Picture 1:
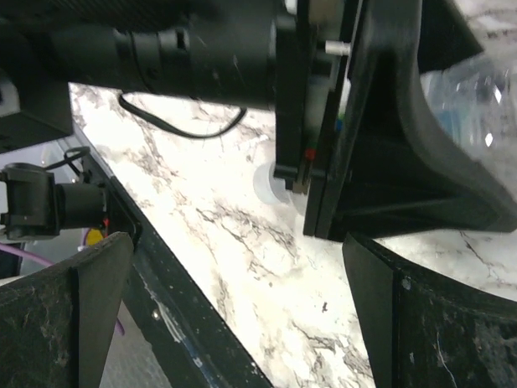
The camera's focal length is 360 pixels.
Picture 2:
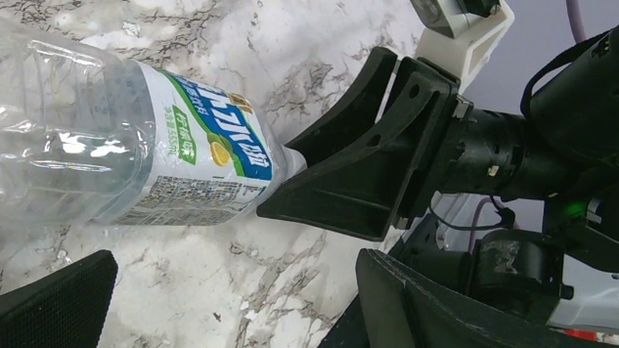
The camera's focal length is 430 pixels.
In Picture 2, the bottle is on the left.
